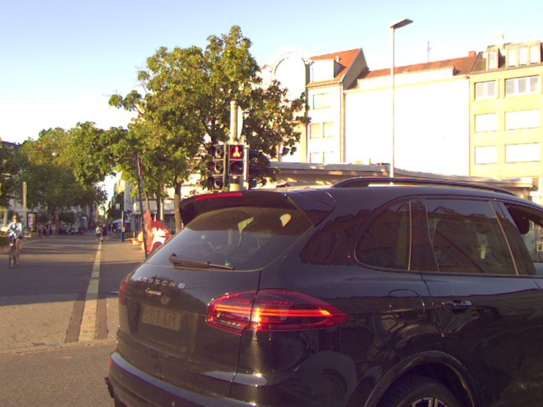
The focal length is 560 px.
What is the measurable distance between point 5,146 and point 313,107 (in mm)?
42488

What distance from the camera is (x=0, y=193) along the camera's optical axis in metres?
30.0

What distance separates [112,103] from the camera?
26636mm

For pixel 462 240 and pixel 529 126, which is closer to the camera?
pixel 462 240

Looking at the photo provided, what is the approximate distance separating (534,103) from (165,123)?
49244mm

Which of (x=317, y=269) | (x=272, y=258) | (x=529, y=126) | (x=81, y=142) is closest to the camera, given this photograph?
(x=272, y=258)

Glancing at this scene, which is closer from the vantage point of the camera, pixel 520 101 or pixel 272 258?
pixel 272 258

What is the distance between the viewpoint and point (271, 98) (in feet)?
61.2

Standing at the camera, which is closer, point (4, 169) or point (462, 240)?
point (462, 240)

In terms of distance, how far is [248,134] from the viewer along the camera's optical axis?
21077mm

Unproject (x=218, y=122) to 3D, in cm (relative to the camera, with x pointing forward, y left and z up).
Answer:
(1821, 174, 253)

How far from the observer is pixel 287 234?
8.51ft

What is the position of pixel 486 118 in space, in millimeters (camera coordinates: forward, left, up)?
(59531, -21456, 8264)

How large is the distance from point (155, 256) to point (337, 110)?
64939 mm

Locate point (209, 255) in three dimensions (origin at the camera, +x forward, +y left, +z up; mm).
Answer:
(2396, 266, -213)

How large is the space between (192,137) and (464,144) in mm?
47499

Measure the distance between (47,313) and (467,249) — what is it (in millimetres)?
8501

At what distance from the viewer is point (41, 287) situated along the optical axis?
13.3 meters

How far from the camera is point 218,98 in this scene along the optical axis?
2054cm

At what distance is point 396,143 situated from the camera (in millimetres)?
63304

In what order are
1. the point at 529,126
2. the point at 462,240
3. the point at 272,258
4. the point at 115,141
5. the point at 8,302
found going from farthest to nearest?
the point at 529,126 > the point at 115,141 > the point at 8,302 > the point at 462,240 > the point at 272,258

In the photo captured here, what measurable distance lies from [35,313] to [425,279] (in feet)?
27.8

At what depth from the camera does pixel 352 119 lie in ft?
217
